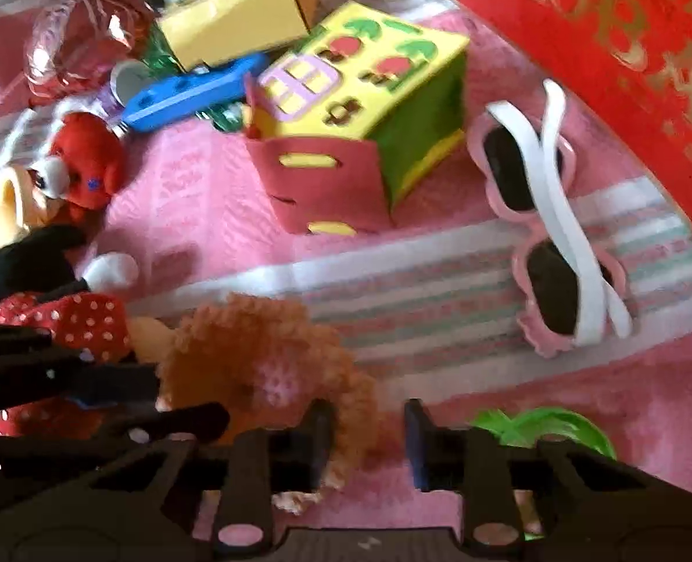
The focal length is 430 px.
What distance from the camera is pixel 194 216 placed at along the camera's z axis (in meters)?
0.273

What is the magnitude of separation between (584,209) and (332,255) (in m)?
0.133

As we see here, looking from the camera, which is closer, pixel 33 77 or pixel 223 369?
pixel 223 369

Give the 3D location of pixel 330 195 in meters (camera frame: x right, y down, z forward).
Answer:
(-0.007, -0.038, 0.191)

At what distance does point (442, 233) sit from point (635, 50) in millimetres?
132

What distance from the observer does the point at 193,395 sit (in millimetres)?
178

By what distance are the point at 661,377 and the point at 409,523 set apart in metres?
0.132

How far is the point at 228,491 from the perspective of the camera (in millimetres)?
66

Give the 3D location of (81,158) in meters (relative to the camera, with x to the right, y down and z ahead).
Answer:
(-0.211, -0.099, 0.288)

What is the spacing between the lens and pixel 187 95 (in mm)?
289

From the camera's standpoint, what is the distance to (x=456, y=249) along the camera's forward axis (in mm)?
207

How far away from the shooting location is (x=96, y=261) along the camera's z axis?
0.230 meters

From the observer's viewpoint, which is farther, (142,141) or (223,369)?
(142,141)

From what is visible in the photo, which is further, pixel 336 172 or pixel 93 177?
pixel 93 177

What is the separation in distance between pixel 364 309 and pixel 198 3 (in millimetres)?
233

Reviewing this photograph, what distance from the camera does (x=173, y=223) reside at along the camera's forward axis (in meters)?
0.277

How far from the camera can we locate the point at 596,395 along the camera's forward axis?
0.161 metres

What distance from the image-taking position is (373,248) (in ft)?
0.734

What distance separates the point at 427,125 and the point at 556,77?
0.299ft

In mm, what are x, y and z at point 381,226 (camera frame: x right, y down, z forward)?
(17, -27, 212)

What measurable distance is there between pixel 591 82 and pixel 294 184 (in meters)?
0.159

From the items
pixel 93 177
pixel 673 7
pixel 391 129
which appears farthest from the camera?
pixel 93 177

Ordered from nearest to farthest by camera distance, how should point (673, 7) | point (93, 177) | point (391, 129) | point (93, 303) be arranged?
1. point (673, 7)
2. point (391, 129)
3. point (93, 303)
4. point (93, 177)
